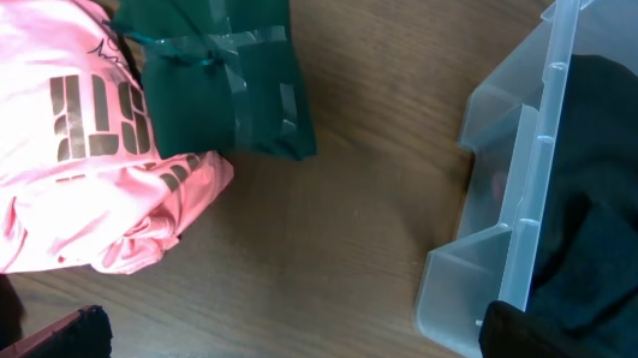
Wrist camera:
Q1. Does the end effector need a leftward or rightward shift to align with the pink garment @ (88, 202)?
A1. left

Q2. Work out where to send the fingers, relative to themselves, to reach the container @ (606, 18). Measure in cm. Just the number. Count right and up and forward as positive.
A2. (+22.3, +5.8, +22.5)

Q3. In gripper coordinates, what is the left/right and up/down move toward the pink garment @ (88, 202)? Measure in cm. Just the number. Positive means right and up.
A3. (-13.4, -5.2)

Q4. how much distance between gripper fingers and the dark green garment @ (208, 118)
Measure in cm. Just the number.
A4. 20.6

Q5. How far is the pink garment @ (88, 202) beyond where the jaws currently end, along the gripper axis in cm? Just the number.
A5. 15.8

